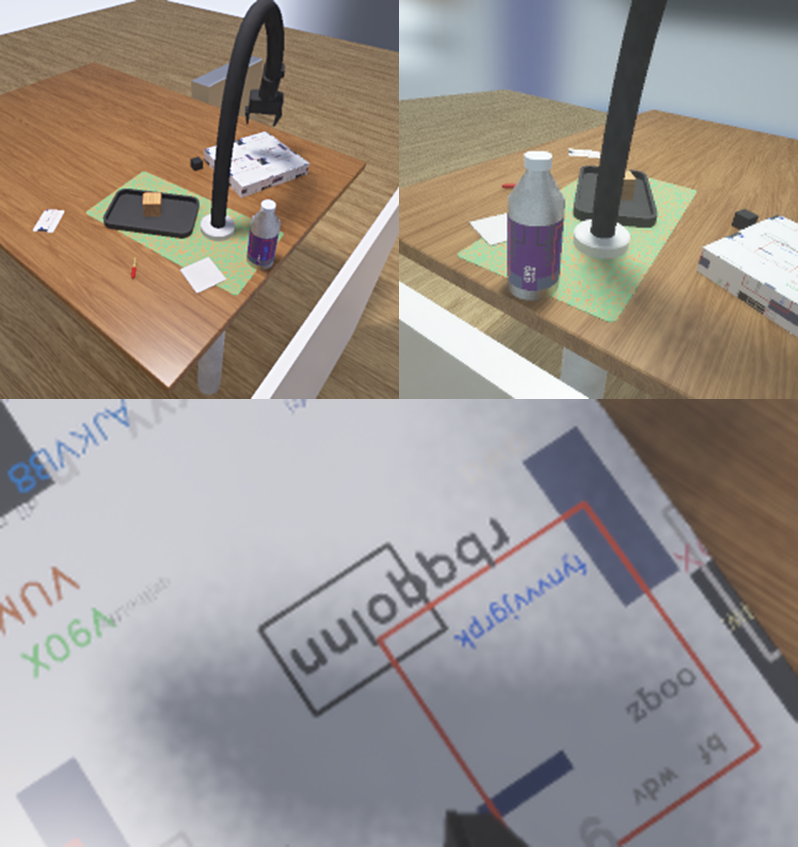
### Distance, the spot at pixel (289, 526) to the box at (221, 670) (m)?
0.034 m

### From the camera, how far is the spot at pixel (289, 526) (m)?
0.259 m

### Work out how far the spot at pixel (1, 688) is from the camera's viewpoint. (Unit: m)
0.251 m

